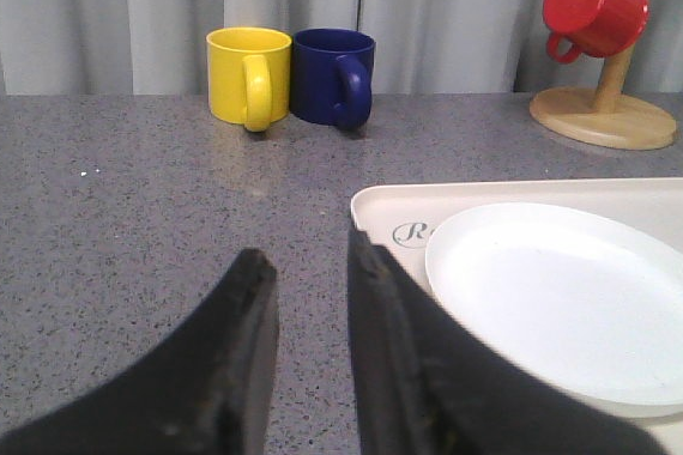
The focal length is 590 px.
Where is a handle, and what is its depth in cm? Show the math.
Position in the image: (257, 70)
Edge pixels: (257, 55), (258, 130)
Apparent size = sqrt((258 - 257)^2 + (130 - 55)^2) = 75 px
True size: about 7.4 cm
Distance from the camera = focal length * true size / apparent size = 590 * 7.4 / 75 = 58.2 cm
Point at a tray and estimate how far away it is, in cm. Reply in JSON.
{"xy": [398, 216], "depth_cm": 47.2}
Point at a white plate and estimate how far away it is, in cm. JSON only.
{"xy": [570, 291], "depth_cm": 39.7}
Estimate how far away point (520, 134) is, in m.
0.630
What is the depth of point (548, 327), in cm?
36.4
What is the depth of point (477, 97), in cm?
72.4
